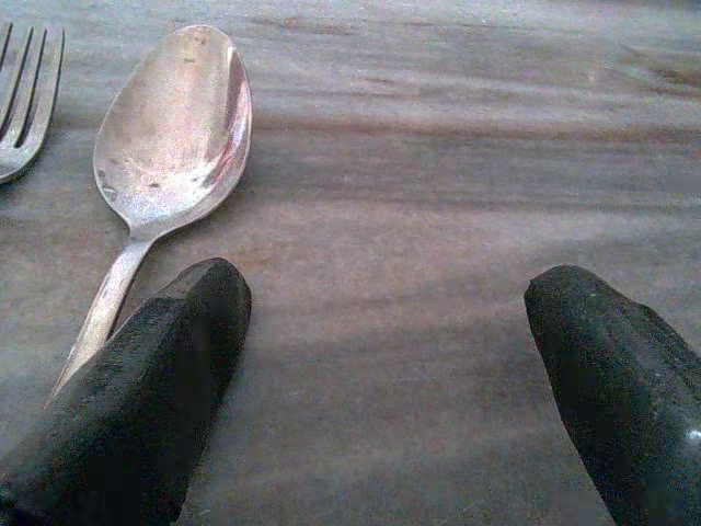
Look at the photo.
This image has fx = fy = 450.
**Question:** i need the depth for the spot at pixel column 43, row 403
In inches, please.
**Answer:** ~3.3in.

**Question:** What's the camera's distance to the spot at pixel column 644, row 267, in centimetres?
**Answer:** ~12.9cm.

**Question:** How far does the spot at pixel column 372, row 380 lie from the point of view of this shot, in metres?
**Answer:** ~0.097m.

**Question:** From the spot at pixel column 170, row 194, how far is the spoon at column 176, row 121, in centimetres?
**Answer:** ~2.2cm.

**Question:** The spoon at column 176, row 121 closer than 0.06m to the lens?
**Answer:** No.

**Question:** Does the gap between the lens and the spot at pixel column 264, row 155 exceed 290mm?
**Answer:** No.

